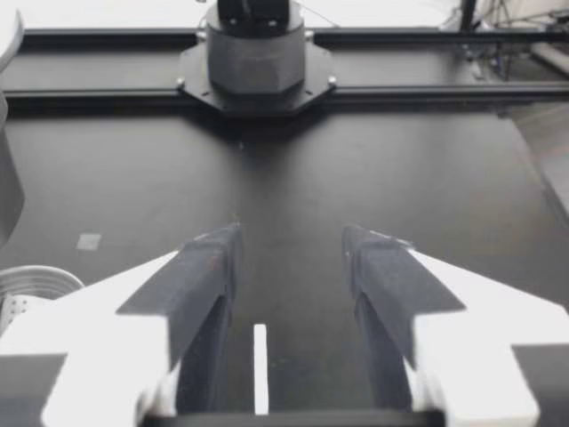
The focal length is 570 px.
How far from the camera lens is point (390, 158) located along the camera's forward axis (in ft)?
2.013

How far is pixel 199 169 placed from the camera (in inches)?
23.30

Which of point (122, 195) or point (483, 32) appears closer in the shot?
point (122, 195)

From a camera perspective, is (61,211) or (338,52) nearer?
(61,211)

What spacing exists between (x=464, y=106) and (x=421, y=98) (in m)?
0.053

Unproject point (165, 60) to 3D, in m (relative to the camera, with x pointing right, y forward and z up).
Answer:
(-0.179, 0.745, 0.198)

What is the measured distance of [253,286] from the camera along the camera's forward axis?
19.04 inches

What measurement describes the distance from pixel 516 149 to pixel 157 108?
41.4 centimetres

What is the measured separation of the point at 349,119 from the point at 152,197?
24.7 centimetres

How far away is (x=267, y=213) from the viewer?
548 mm

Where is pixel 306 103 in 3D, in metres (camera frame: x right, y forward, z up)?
(0.005, 0.632, 0.119)

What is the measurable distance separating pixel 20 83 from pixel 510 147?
23.24 inches

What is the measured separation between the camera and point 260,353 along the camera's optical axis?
0.437m

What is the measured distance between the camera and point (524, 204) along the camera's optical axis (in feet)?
1.866

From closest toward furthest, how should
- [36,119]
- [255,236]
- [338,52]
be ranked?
1. [255,236]
2. [36,119]
3. [338,52]

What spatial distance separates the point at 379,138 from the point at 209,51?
0.695 ft

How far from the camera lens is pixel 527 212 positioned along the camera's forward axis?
56.1 cm

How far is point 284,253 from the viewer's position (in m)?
0.511

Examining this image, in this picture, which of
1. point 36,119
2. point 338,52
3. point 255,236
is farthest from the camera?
point 338,52

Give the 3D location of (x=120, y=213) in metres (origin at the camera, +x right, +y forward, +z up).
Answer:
(-0.173, 0.542, -0.002)

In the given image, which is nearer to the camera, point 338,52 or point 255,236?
point 255,236

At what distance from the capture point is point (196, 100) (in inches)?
24.63

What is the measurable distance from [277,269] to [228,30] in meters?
0.266
